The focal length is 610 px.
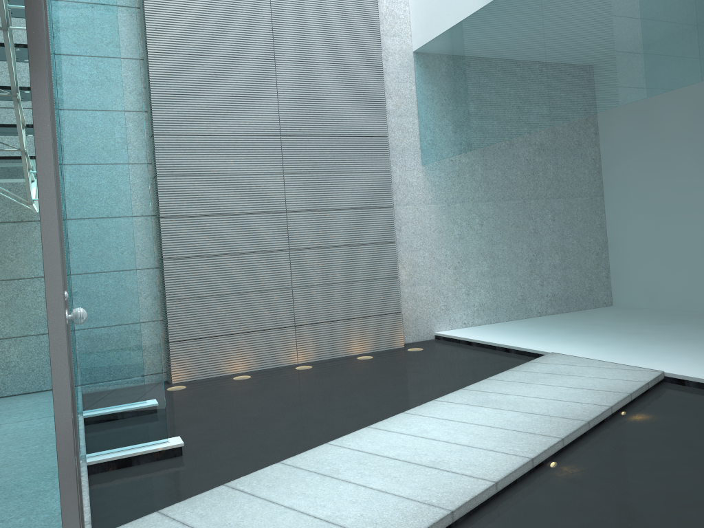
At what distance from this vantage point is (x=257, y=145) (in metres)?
4.88

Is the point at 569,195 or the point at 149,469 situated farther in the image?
the point at 569,195

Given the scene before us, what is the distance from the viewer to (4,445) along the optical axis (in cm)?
303

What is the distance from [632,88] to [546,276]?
3.03m

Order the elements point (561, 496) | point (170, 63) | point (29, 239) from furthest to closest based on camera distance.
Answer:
point (170, 63) > point (29, 239) > point (561, 496)

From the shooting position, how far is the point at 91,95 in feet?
9.14

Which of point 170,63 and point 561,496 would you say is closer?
point 561,496

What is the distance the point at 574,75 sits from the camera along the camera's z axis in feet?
13.0

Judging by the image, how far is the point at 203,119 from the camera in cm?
471

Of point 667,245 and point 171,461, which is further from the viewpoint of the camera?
point 667,245

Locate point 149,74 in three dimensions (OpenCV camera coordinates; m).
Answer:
(-1.51, -1.26, 4.55)

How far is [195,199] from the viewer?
4.65 metres

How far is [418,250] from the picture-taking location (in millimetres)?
5673

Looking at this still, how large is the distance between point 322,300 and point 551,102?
2.33 m

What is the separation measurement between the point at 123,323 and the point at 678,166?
208 inches

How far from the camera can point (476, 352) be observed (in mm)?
4866

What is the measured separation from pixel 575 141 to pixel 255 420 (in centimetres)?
480

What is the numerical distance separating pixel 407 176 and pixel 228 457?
11.4 feet

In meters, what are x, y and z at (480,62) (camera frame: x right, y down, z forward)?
(1.02, -1.43, 4.84)

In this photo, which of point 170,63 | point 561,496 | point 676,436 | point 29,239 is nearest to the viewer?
point 561,496

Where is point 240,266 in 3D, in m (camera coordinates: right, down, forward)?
(-0.88, 0.18, 4.78)

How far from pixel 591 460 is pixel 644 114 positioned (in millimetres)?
4782

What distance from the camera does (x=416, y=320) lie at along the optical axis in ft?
18.5
